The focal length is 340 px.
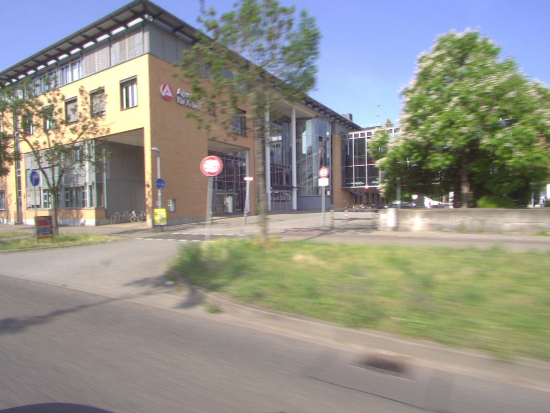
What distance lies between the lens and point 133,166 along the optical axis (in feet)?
95.3

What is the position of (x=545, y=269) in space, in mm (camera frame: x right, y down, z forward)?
(5129, 1155, 6381)

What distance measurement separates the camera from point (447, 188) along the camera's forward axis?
2074cm

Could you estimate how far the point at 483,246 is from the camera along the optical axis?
957cm

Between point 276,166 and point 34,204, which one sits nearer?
point 34,204

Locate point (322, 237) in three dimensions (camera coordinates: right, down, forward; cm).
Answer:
(186, 116, 1307)

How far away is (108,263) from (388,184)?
53.2 feet

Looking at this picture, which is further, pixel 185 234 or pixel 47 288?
pixel 185 234

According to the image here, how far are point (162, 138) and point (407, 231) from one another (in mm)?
17152

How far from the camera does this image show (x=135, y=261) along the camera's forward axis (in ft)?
31.7

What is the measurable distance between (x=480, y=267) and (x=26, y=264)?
12123mm

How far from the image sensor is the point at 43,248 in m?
13.1

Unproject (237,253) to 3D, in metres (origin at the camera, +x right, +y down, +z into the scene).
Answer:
(-0.97, 1.17, 8.70)

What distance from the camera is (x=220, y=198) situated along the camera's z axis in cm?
3394

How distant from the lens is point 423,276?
20.4 feet

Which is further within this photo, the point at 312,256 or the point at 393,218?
the point at 393,218

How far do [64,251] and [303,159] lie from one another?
3758 cm

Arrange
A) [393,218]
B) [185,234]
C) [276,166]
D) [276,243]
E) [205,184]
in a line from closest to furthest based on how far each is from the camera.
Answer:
[276,243], [393,218], [185,234], [205,184], [276,166]

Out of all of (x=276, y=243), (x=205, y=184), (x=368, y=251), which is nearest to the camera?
(x=368, y=251)

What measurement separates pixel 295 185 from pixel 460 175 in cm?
2559

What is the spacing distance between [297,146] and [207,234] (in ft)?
116

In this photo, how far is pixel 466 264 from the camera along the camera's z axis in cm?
710

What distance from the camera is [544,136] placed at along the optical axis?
13.6 meters
